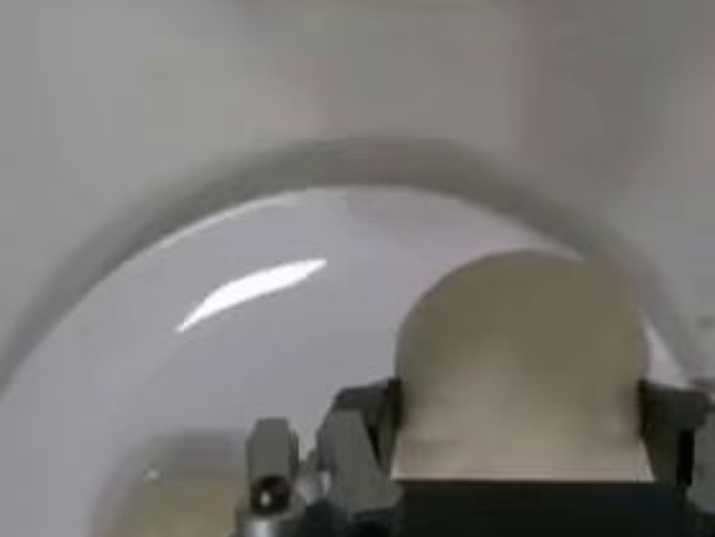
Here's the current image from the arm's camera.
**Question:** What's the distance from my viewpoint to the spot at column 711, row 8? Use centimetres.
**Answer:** 43.2 cm

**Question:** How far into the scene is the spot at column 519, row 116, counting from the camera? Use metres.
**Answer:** 0.425 m

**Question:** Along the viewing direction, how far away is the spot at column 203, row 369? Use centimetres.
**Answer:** 41.0 cm

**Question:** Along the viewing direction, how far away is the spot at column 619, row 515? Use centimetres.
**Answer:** 15.3 cm

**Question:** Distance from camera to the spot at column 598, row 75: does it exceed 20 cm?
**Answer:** Yes

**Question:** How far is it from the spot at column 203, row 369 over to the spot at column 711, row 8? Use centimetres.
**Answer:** 32.7 cm

